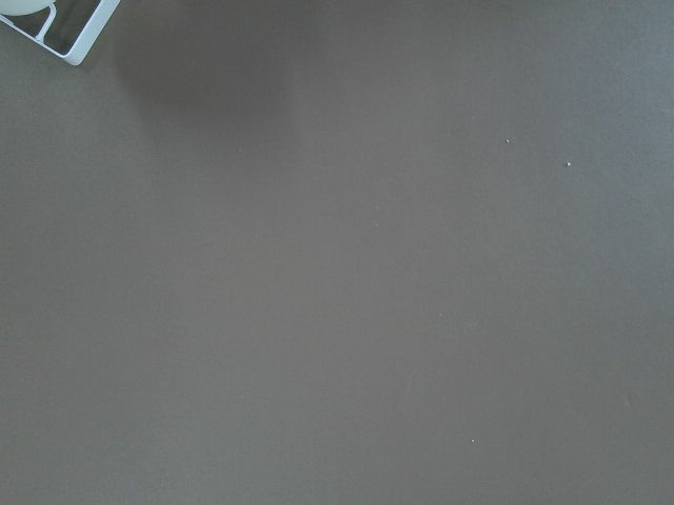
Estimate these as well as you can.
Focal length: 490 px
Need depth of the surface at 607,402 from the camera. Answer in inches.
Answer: Around 12.4 inches
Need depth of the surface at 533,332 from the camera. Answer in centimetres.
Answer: Around 31.8 centimetres
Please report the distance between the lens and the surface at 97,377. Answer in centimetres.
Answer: Around 33.1 centimetres
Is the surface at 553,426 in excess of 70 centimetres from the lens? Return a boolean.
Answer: False
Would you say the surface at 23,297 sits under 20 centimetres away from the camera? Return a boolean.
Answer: False
